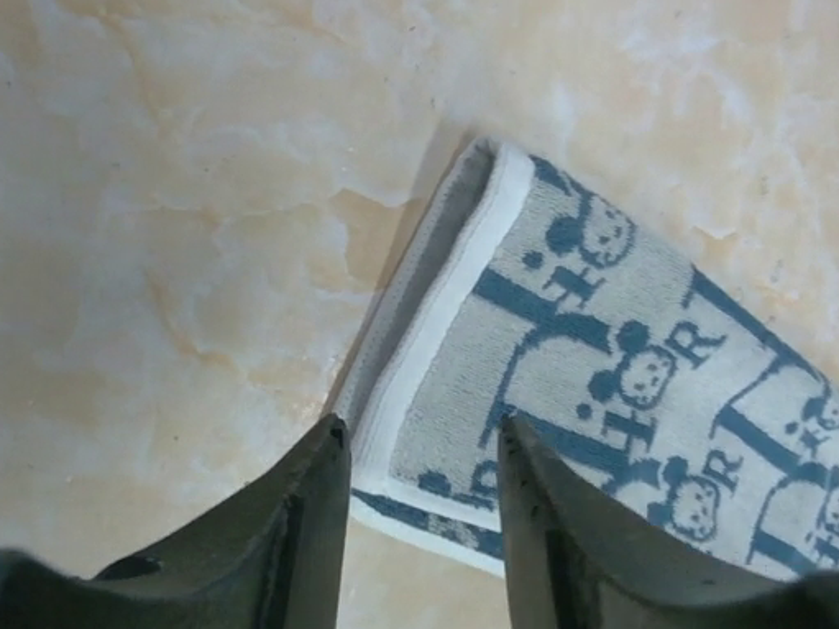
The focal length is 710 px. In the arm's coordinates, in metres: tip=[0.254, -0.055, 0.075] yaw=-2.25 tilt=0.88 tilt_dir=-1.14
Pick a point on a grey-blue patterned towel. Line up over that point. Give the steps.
Grey-blue patterned towel: at (547, 317)
Going straight down, the gripper lands at: (312, 384)
Error right in the picture ≈ 0.080 m
Error up in the picture ≈ 0.017 m
Picture right, in the arm's axes = (cos(yaw), sin(yaw)) = (cos(-2.25), sin(-2.25)) = (-0.628, -0.778)
Picture up, in the arm's axes = (-sin(yaw), cos(yaw)) = (0.778, -0.628)
Move = error right × picture right + error up × picture up = 0.080 × (-0.628, -0.778) + 0.017 × (0.778, -0.628) = (-0.037, -0.073) m
Target = tip + move = (0.254, -0.055) + (-0.037, -0.073) = (0.217, -0.128) m
Length of the move = √((-0.037)² + (-0.073)²) = 0.082 m
Lined up before the move (within 0.02 m)? 0.082 ≥ 0.02, so no
